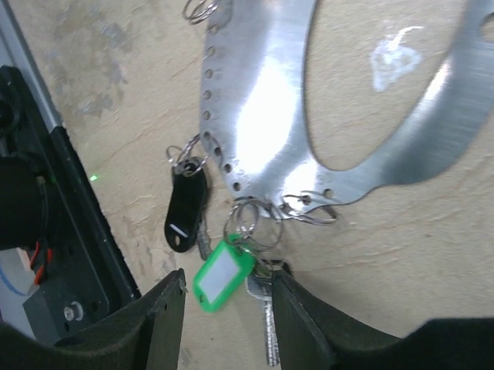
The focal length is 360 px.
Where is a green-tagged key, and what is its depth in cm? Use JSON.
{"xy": [221, 278], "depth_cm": 17.6}
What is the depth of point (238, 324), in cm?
17.9
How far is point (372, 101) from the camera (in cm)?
13.3
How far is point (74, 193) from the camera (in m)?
0.240
